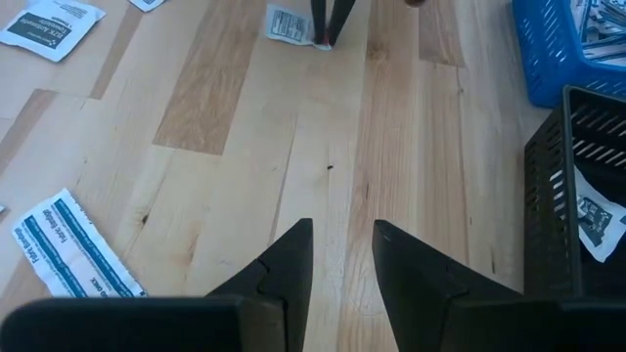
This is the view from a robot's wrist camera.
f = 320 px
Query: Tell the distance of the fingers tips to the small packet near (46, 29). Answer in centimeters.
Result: around 26.8 cm
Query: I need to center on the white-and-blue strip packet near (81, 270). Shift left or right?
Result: left
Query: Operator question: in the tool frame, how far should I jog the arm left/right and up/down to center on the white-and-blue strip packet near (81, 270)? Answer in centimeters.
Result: 13.6 cm to the left, 5.1 cm down
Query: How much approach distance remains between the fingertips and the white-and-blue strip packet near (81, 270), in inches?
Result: around 1.8 in
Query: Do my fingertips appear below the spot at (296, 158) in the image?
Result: yes
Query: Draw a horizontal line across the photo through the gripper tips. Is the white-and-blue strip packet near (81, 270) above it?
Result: no
